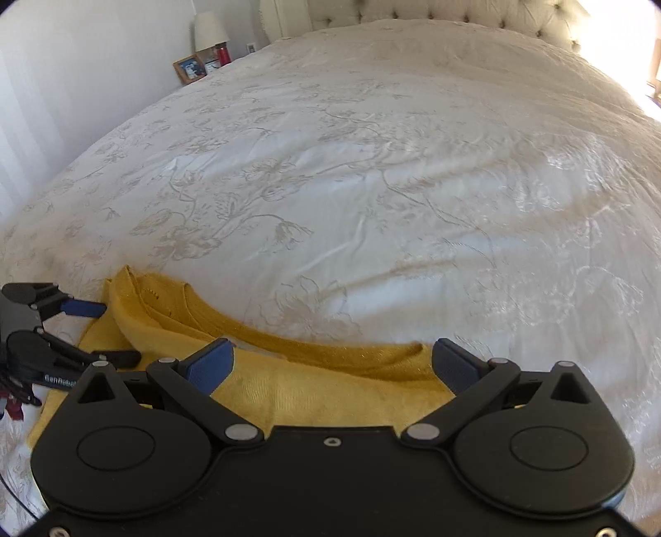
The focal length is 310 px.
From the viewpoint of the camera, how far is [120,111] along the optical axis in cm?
109.9

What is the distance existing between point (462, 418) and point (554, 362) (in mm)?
153

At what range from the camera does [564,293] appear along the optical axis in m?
0.19

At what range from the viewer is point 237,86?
2.174 ft

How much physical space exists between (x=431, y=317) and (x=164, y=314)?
0.20m

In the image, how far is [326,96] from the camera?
1.667ft

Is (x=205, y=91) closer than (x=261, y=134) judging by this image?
No

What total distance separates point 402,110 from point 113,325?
47.7 cm

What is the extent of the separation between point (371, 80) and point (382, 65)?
0.16 m

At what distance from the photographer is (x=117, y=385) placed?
0.212ft

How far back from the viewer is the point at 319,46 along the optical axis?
2.633 feet

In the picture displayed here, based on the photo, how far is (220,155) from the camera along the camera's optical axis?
0.39 metres

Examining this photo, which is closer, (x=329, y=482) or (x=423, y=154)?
(x=329, y=482)

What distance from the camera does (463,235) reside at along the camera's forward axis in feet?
0.79

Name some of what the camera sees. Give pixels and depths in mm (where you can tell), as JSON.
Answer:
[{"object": "tufted headboard", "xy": [454, 13]}, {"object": "red bottle", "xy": [223, 54], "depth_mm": 1165}, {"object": "lamp", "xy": [210, 27], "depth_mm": 1071}, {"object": "bedspread", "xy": [372, 165], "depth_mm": 319}]

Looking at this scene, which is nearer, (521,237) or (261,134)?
(521,237)

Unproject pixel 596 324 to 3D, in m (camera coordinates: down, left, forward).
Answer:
(0.037, -0.192, 0.167)

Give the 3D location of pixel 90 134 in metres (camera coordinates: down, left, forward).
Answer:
(-0.681, 1.206, 1.016)
